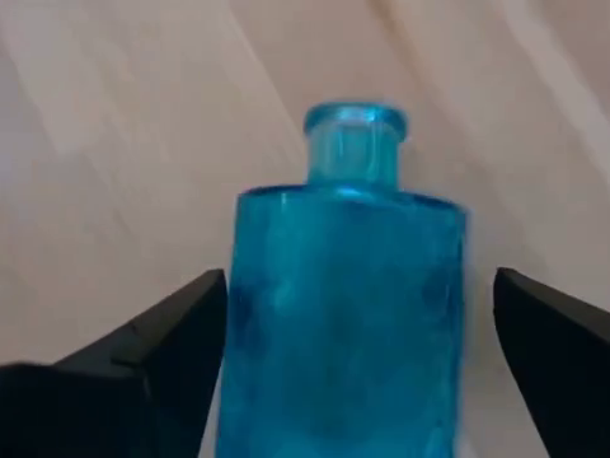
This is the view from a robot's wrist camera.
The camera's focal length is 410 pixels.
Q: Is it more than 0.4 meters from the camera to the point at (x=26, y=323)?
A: no
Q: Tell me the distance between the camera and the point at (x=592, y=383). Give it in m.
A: about 0.07 meters
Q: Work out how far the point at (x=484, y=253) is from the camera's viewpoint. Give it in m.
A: about 0.14 meters
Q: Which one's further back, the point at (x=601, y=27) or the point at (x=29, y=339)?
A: the point at (x=29, y=339)
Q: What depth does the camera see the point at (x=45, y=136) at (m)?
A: about 0.18 meters
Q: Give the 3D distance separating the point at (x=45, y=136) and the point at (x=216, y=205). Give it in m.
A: about 0.09 meters
